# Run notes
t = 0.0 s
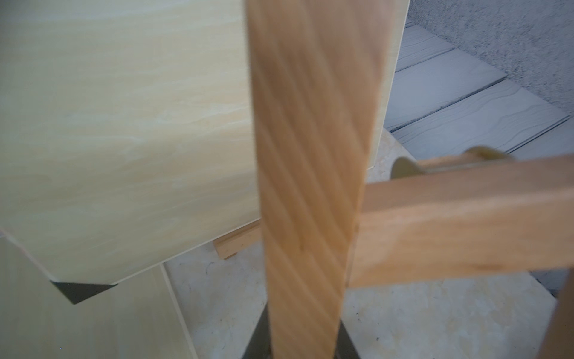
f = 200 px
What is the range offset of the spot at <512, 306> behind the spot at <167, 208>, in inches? The offset in depth of the spot at <512, 306> relative to the spot at <167, 208> is 6.5 inches.
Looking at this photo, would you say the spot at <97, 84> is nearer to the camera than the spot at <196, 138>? Yes
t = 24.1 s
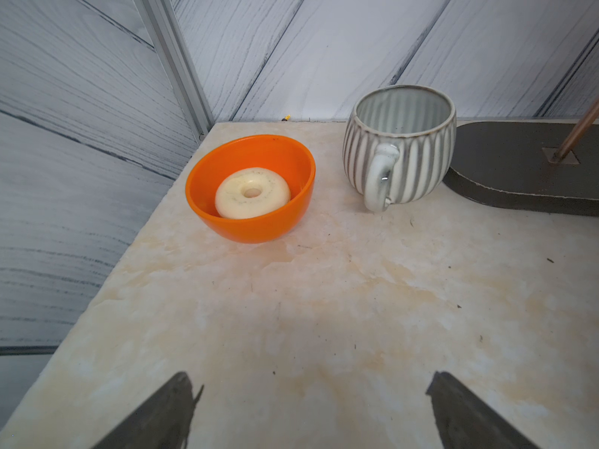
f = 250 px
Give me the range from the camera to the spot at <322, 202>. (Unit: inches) The depth of the spot at <322, 202> is 10.4 inches.
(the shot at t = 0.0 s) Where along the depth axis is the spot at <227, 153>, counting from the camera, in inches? Looking through the camera, the spot at <227, 153> is about 7.8 inches away.
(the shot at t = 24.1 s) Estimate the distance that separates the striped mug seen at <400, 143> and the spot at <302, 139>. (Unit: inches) The segment joining the striped mug seen at <400, 143> and the spot at <302, 139> has a length of 7.1 inches.
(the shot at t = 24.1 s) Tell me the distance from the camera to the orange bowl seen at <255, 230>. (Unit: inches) From the lens, the orange bowl seen at <255, 230> is about 7.8 inches away.
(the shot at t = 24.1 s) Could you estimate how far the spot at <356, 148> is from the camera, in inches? Seen from the camera, the spot at <356, 148> lies at a depth of 8.7 inches.
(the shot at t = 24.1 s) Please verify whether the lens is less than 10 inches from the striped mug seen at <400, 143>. Yes
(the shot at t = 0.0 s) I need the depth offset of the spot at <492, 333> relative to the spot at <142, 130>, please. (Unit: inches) Along the optical axis, the spot at <492, 333> is offset behind the spot at <142, 130> by 6.7 inches.
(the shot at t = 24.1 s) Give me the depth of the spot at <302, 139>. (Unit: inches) In camera coordinates, the spot at <302, 139> has a depth of 13.9 inches.
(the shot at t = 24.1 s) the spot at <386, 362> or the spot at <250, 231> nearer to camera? Comparing the spot at <386, 362> and the spot at <250, 231>, the smaller distance from the camera belongs to the spot at <386, 362>.
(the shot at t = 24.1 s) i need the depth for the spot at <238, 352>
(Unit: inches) Measured from the camera, the spot at <238, 352> is 7.0 inches away.
